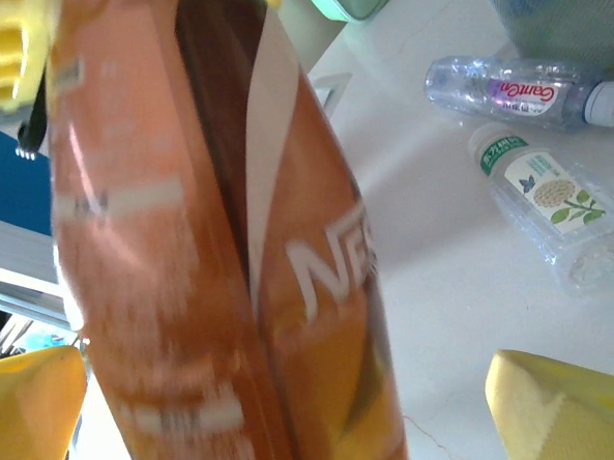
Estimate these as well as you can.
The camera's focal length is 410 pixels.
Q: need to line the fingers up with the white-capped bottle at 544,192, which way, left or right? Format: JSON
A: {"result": "right"}
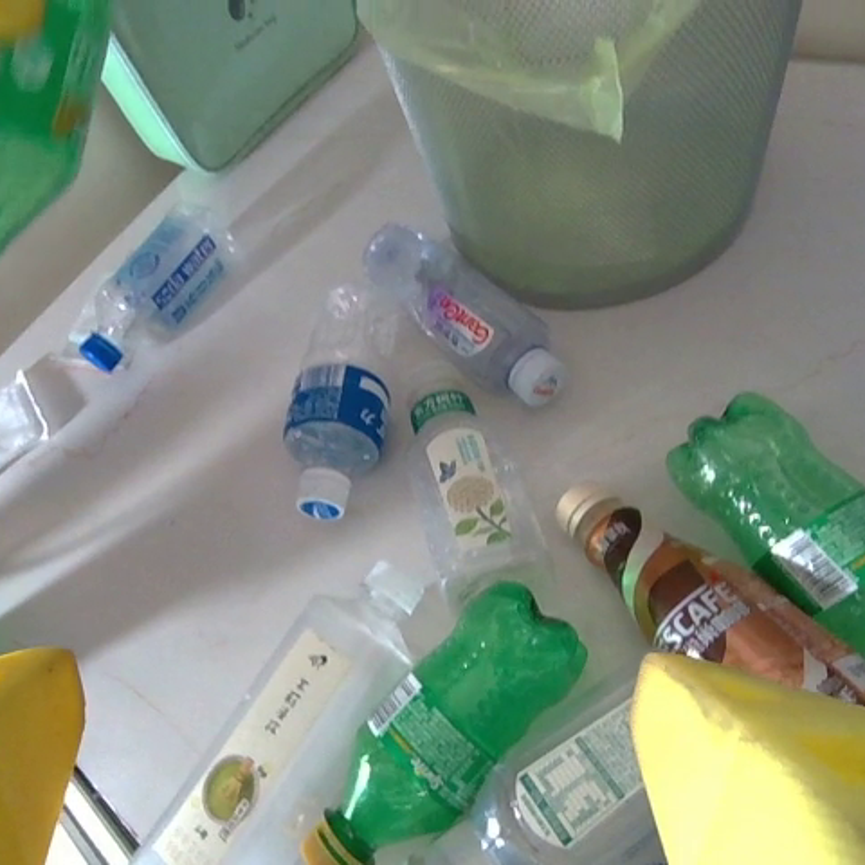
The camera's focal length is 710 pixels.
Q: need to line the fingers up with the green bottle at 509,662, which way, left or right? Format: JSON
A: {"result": "right"}
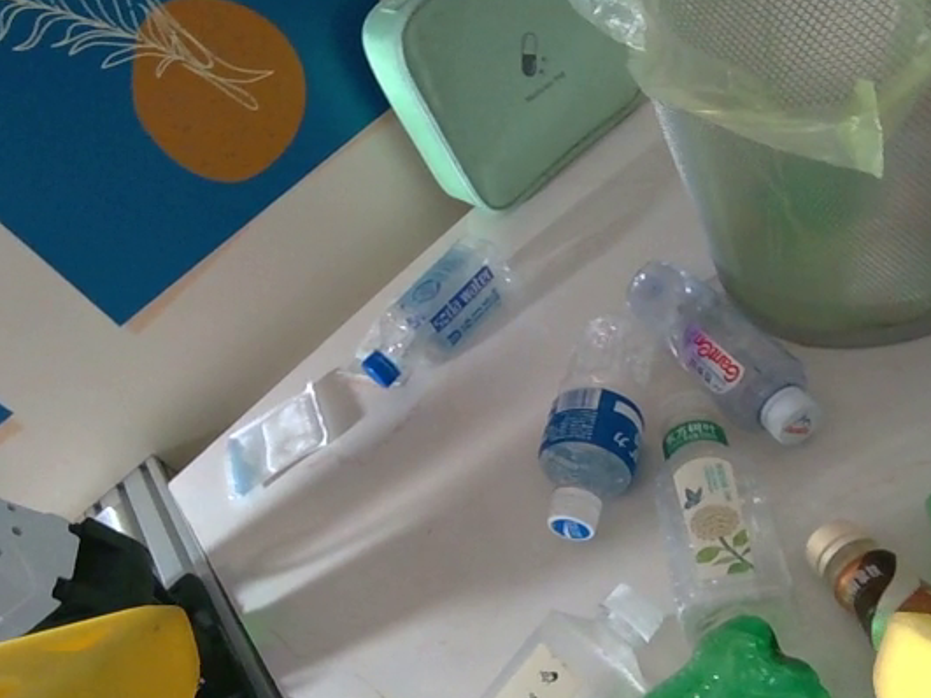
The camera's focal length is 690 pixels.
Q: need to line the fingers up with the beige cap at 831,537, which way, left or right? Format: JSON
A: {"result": "right"}
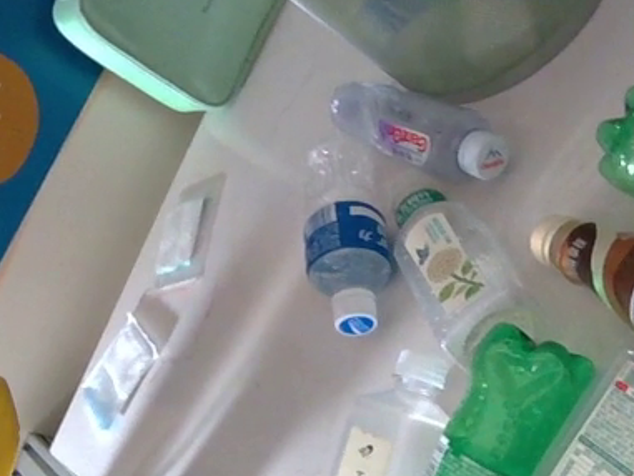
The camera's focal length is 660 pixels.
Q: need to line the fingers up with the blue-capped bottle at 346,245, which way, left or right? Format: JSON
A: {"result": "right"}
